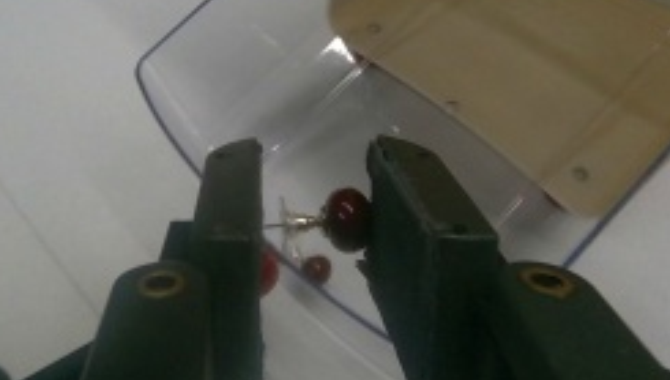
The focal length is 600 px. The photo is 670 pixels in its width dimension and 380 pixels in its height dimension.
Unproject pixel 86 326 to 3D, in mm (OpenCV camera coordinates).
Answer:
(-82, 45, 189)

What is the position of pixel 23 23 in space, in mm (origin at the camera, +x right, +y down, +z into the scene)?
(-144, -77, 255)

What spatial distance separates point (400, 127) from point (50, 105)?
143 millimetres

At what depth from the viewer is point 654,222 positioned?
0.220 meters

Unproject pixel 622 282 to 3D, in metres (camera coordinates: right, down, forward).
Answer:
(0.093, 0.030, 0.208)

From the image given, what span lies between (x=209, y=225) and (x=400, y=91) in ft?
0.562

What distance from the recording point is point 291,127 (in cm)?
23.1

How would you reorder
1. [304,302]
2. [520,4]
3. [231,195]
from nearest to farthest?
[231,195] < [304,302] < [520,4]

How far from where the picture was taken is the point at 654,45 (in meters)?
0.234

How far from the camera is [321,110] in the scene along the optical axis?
0.235 meters

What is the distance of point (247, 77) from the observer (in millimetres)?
242

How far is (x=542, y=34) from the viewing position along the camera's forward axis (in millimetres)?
237

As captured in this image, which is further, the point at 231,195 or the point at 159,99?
the point at 159,99

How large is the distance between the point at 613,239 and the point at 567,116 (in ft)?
0.147

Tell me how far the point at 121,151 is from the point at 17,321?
0.236 feet

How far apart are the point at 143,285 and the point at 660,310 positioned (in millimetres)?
185

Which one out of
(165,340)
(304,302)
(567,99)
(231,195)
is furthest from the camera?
(567,99)

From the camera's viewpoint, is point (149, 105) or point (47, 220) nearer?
point (47, 220)

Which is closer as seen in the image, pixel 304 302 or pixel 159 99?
pixel 304 302

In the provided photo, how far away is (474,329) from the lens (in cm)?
8.1

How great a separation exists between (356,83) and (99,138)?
0.106m

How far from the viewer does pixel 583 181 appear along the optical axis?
0.206 meters

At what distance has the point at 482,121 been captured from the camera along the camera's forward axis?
0.214 meters
